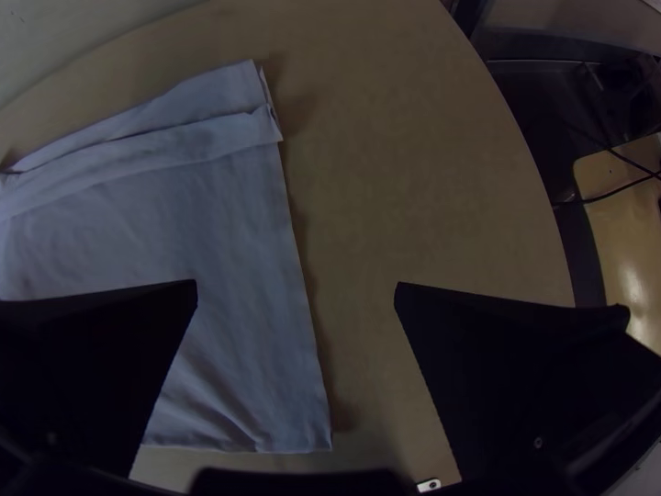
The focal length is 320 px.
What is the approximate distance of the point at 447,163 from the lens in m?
0.296

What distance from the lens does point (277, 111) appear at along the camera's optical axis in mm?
300

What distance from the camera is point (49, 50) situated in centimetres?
28.2

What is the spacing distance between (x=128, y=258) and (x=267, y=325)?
15.7cm

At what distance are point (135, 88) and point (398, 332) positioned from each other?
409mm

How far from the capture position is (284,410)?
25.6 centimetres

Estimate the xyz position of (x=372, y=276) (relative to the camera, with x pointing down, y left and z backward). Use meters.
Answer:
(0.025, -0.037, -0.279)

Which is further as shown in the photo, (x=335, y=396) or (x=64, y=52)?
(x=64, y=52)

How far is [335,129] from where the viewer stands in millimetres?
298

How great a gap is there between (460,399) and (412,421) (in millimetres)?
228

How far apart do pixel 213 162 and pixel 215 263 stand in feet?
0.328

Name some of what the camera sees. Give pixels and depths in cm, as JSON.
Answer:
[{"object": "shirt", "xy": [217, 230], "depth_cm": 27.9}]

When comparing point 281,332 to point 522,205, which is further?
point 522,205

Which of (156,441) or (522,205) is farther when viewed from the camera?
(522,205)

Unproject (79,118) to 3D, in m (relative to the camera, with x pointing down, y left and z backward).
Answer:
(-0.165, 0.333, -0.295)

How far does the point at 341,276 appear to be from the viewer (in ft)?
0.912

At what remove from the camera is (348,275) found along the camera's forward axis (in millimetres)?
278

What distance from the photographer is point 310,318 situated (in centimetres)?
27.1
